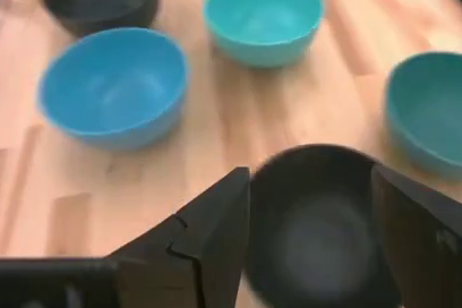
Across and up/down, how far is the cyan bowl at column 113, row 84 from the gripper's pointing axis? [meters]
Left: 0.21 m; down: 0.06 m.
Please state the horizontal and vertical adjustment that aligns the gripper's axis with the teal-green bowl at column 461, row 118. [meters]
Right: 0.20 m; down: 0.09 m.
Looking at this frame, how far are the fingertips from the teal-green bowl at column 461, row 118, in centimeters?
37 cm.
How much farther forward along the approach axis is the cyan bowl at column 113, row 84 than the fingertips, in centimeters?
33 cm.
